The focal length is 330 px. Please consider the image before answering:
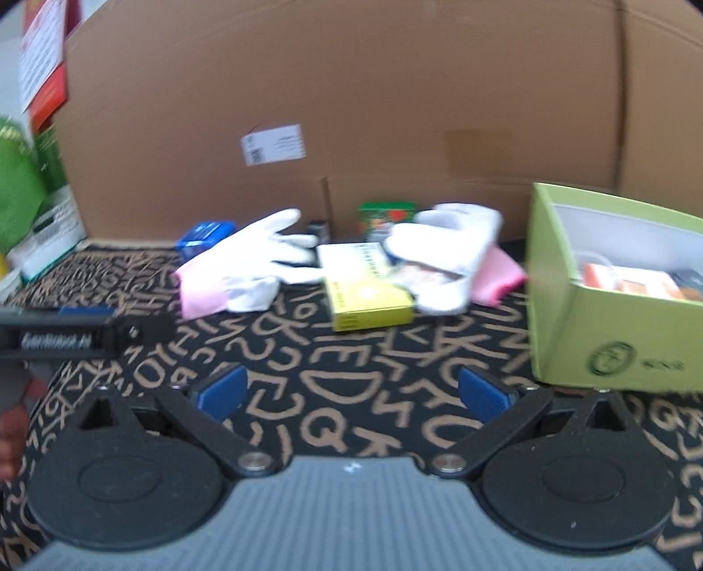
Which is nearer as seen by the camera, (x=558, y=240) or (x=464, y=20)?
(x=558, y=240)

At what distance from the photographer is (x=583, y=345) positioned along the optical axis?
0.169m

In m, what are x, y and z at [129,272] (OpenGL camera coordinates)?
(-0.326, 0.019, -0.406)

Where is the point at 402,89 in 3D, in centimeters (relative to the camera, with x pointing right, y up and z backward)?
(5.1, 19.5, -28.6)

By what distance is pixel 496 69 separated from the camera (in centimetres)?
24.7

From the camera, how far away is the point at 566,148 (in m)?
0.267

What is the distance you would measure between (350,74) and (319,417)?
1.031 feet

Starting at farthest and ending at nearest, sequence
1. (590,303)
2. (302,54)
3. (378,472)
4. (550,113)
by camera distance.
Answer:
1. (302,54)
2. (550,113)
3. (590,303)
4. (378,472)

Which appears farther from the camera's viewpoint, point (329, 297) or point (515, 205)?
point (515, 205)

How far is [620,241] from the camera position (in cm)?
24.9

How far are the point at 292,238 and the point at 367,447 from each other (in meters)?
0.230

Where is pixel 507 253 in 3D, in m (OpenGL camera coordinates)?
(0.171, 0.035, -0.332)

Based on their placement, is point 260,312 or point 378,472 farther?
point 260,312

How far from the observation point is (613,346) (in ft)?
0.527

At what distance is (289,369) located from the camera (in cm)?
24.1

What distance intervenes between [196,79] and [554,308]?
451 mm

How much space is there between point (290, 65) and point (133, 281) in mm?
340

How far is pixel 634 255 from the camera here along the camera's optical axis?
0.250 m

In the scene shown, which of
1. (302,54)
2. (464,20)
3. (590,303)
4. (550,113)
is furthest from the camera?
(302,54)

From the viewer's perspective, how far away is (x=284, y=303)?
0.312 metres

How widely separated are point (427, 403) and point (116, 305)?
1.215 ft

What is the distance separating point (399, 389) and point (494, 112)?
0.272 m

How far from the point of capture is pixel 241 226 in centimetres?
43.2
